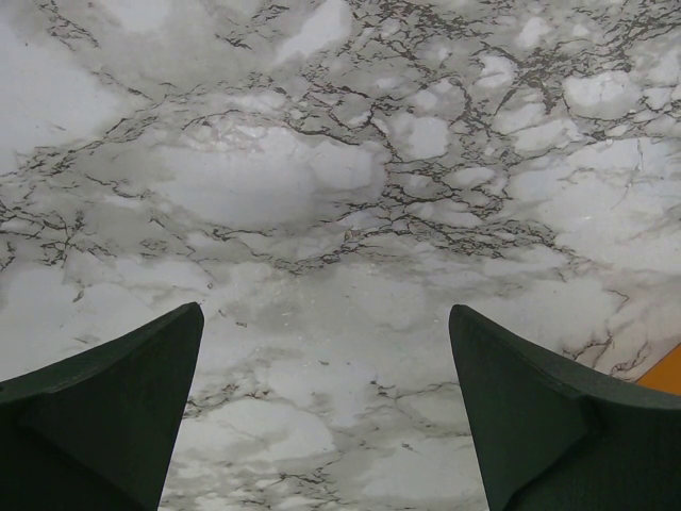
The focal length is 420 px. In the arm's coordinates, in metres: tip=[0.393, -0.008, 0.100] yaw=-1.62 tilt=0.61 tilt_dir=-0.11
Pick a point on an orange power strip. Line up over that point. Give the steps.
Orange power strip: at (663, 378)
Where the gripper would land: (324, 255)
Gap right in the picture ≈ 0.205 m
Gap up in the picture ≈ -0.076 m
Picture right, in the arm's axes = (cos(yaw), sin(yaw)) = (cos(-1.62), sin(-1.62)) = (-0.049, -0.999)
Picture up, in the arm's axes = (-sin(yaw), cos(yaw)) = (0.999, -0.049)
Move = gap right · picture right + gap up · picture up = 0.205 · (-0.049, -0.999) + (-0.076) · (0.999, -0.049) = (-0.086, -0.201) m
Goal = tip + move = (0.393, -0.008) + (-0.086, -0.201) = (0.307, -0.209) m
Distance to move = √((-0.086)² + (-0.201)²) = 0.219 m
Lined up before the move (within 0.02 m)? 0.219 ≥ 0.02, so no
